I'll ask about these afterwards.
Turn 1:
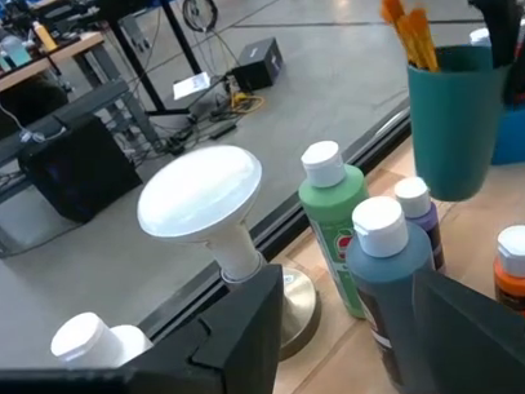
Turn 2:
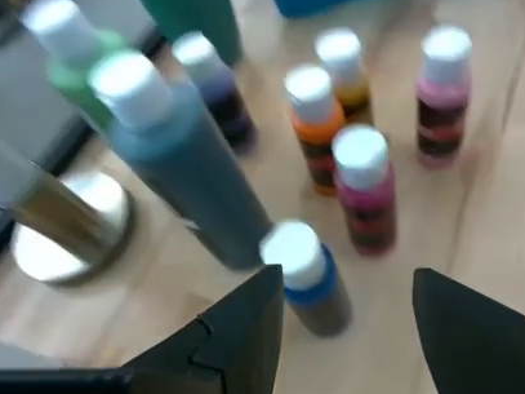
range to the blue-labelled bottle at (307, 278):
19.3 cm
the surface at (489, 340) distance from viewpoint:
6.5 cm
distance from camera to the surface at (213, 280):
30.9 cm
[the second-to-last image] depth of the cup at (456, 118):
31.5 cm
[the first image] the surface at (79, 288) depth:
211.5 cm
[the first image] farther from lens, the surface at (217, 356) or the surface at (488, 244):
The surface at (488, 244)
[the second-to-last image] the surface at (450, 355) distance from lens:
7.9 cm
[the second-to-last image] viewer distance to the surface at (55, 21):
277.4 cm
